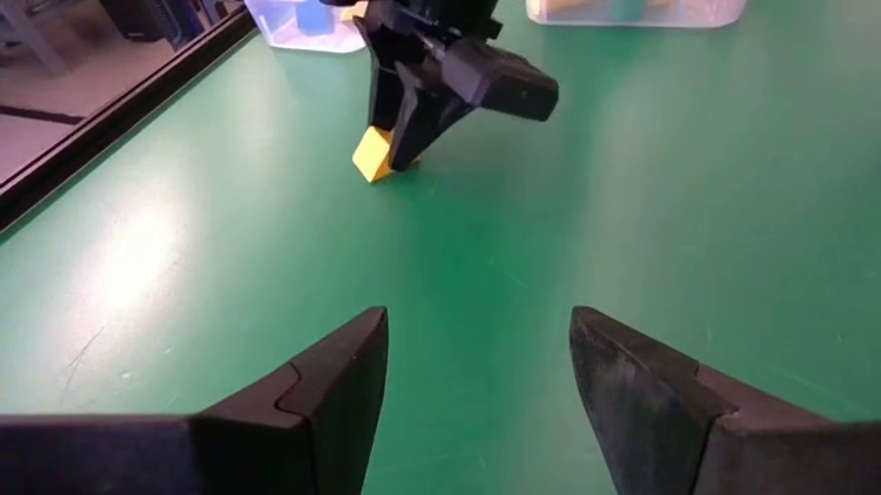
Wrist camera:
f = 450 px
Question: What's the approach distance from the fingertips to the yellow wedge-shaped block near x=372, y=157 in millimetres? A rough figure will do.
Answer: 205

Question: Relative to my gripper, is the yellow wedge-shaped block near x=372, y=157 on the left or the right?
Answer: left

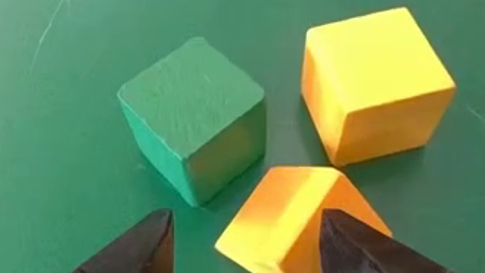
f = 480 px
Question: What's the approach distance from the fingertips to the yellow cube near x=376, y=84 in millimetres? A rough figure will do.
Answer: 23

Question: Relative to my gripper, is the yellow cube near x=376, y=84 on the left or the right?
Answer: right

